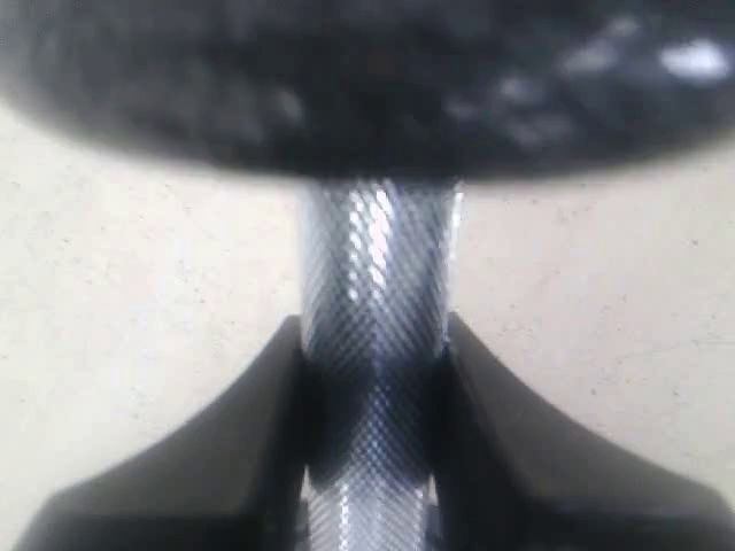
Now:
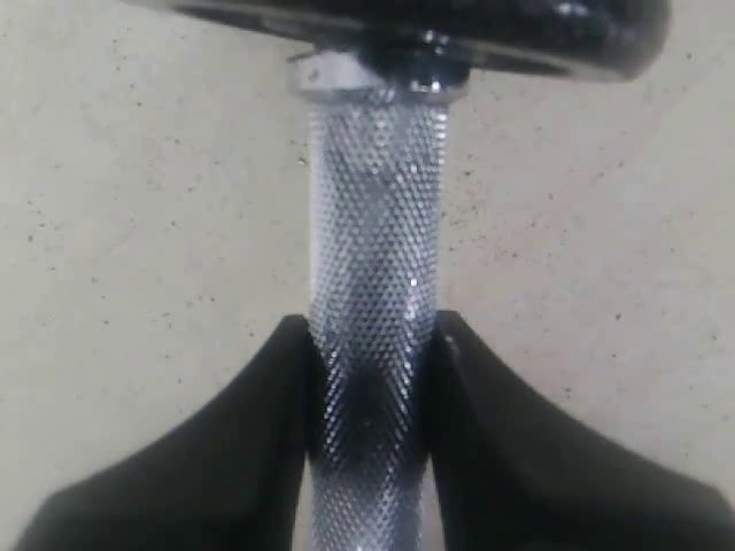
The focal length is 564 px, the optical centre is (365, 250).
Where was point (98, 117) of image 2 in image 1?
[173, 319]
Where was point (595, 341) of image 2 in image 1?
[582, 415]
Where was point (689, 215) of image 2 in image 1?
[622, 299]
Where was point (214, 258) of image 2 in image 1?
hidden
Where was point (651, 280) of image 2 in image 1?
[610, 356]
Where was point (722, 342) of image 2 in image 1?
[686, 395]
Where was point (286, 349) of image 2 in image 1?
on the gripper
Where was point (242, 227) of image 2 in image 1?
hidden
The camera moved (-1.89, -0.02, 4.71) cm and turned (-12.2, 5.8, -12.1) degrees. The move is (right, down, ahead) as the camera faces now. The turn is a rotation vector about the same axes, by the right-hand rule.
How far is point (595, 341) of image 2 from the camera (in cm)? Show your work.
Match in image 1: (582, 415)
Lens distortion: small
With the camera's turn undone = (582, 415) rotated by (12.2, -5.8, 12.1) degrees = (487, 321)
Shift in x = 487 − 595 = -108 px
Pixels from centre = 487 − 365 = 122 px
Depth = (focal length × move right − pixels from centre × move ahead) ÷ shift = (564 × (-1.89) − 122 × 4.71) ÷ (-108) = (-1065.96 − 574.62) ÷ (-108) = -1640.58 ÷ (-108) = 15.2 cm
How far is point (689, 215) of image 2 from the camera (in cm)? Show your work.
Match in image 1: (622, 299)
Lens distortion: small
With the camera's turn undone = (622, 299) rotated by (12.2, -5.8, 12.1) degrees = (552, 225)
Shift in x = 552 − 689 = -137 px
Pixels from centre = 552 − 365 = 187 px
Depth = (focal length × move right − pixels from centre × move ahead) ÷ shift = (564 × (-1.89) − 187 × 4.71) ÷ (-137) = (-1065.96 − 880.77) ÷ (-137) = -1946.73 ÷ (-137) = 14.2 cm
